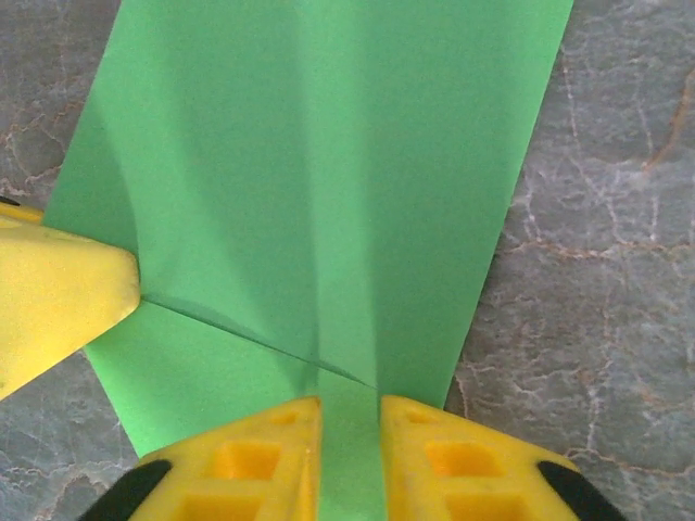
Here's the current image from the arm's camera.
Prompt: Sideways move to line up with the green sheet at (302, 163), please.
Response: Roughly 12 millimeters to the left.

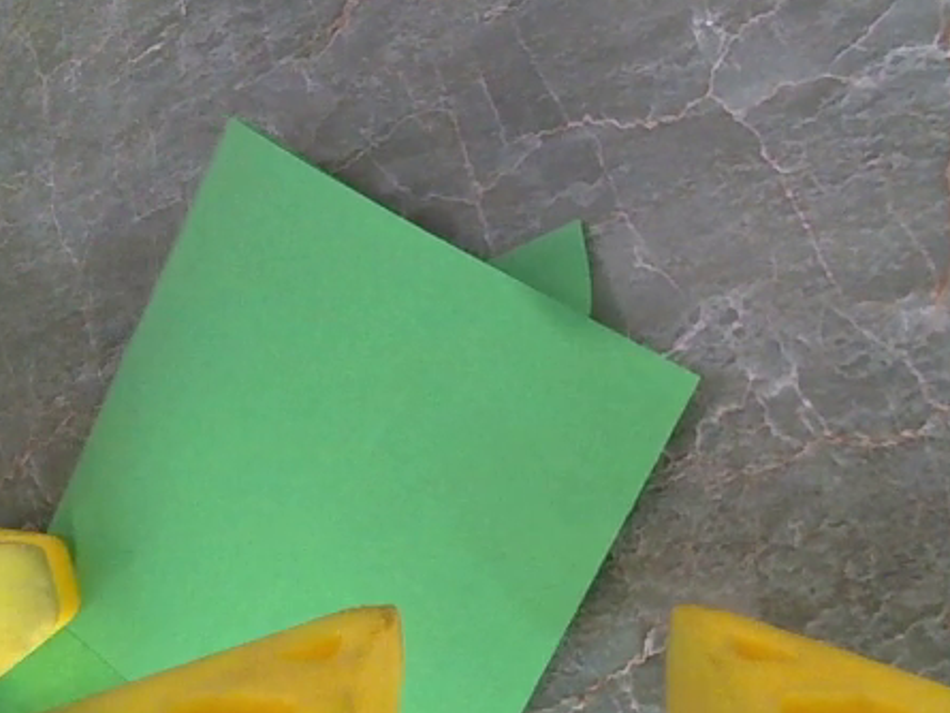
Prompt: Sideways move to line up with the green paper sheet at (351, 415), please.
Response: Roughly 30 millimeters to the left.

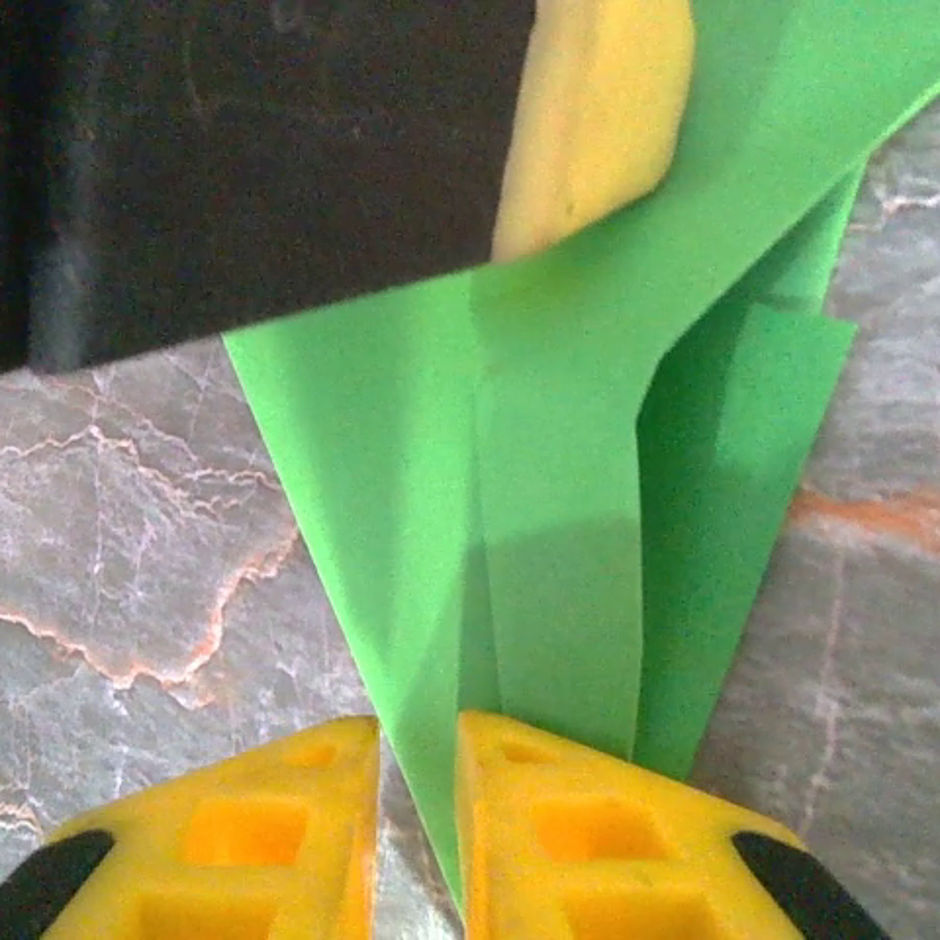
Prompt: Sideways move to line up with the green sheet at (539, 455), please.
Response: Roughly 13 millimeters to the right.

